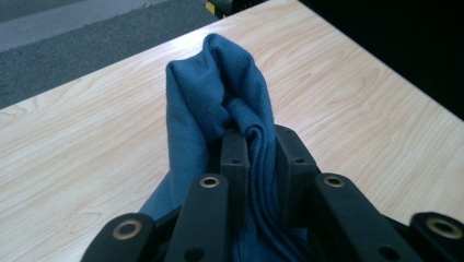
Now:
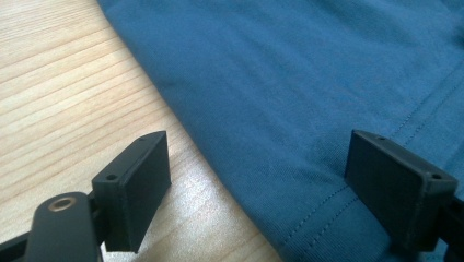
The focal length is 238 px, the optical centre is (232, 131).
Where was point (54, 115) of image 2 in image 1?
out of view
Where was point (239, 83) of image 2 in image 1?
out of view
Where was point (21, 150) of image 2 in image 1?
out of view
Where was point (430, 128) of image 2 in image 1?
out of view
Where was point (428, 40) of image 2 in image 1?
out of view
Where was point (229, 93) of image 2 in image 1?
out of view
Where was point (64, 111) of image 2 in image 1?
out of view
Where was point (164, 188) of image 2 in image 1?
on the gripper
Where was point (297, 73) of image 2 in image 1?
out of view
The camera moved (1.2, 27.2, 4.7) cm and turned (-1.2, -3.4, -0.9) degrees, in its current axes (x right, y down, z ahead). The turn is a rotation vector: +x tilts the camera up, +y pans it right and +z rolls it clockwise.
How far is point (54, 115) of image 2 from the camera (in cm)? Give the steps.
In image 1: out of view, so can't triangulate
Estimated depth ≈ 11.4 cm
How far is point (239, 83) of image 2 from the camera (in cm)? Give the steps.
In image 1: out of view, so can't triangulate
Estimated depth ≈ 11.6 cm
